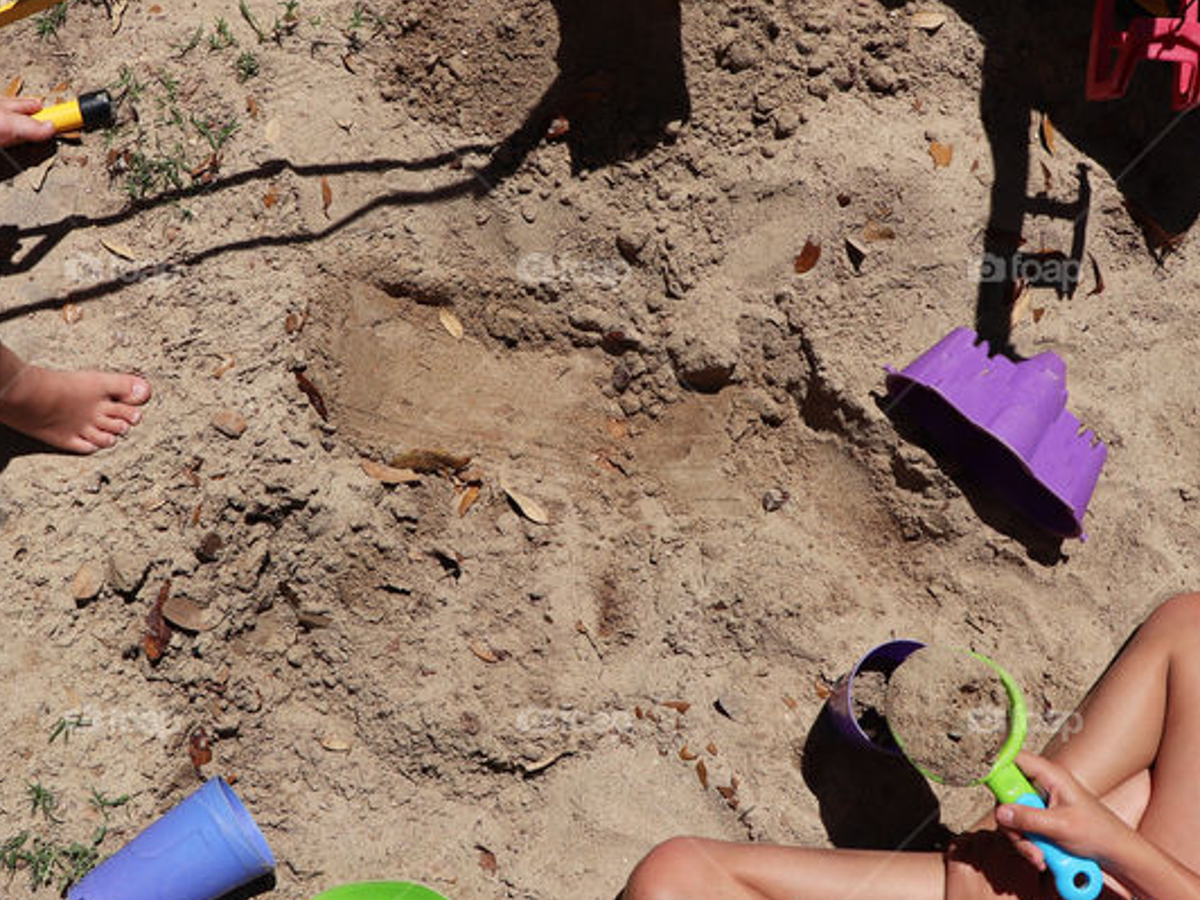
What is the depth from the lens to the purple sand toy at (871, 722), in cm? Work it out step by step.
Edges: (898, 638), (873, 751)
Physical size across the view ≈ 19.7 cm
Size in pixels = √((898 - 873)² + (751 - 638)²) = 116 px
Focal length ≈ 1420 px
Depth = focal length · physical size / size in pixels = 1420 · 19.7 / 116 = 241.2 cm
